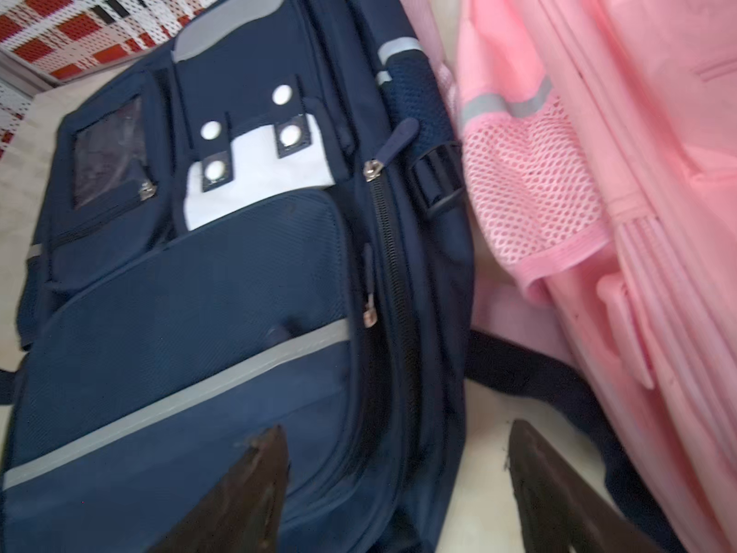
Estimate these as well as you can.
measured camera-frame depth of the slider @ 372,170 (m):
0.18
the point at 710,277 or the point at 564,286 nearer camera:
point at 710,277
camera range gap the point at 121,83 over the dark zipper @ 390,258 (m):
0.16
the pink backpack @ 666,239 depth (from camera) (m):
0.10
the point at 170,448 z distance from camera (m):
0.16
